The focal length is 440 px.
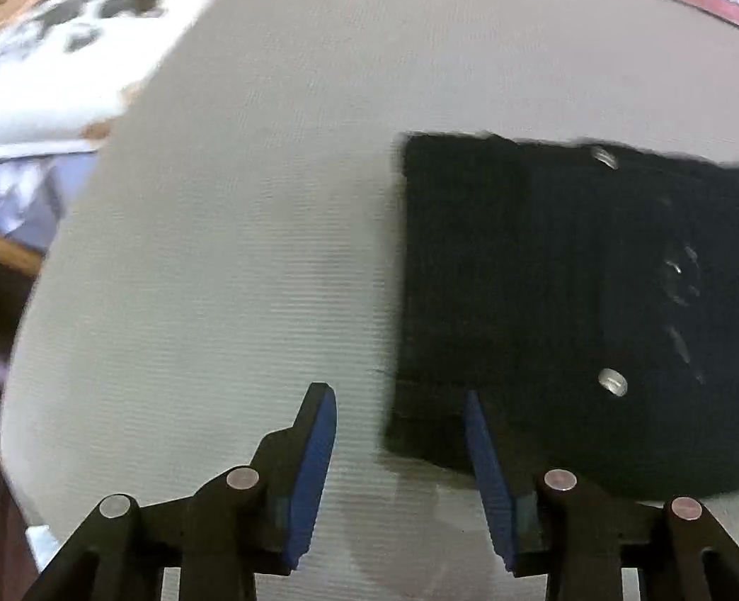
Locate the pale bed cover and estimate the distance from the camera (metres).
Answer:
(255, 229), 0.251 metres

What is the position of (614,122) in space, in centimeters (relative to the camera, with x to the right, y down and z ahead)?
(17.4, -12.7, 25.6)

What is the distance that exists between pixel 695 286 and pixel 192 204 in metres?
0.304

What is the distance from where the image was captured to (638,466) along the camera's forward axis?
156 mm

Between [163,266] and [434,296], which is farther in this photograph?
[163,266]

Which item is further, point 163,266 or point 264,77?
point 264,77

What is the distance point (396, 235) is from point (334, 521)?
153mm

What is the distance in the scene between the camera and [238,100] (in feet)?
0.992

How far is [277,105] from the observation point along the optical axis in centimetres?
29.3

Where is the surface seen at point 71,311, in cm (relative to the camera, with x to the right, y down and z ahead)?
(-20.2, 0.9, 24.4)

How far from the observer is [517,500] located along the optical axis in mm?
74

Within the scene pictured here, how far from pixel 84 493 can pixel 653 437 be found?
0.299m

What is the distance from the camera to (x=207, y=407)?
211mm

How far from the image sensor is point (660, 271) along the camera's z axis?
184mm

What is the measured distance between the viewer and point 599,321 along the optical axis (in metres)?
0.178

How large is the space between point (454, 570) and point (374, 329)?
0.125 metres

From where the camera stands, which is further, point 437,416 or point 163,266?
point 163,266

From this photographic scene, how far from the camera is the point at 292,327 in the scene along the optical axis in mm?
224
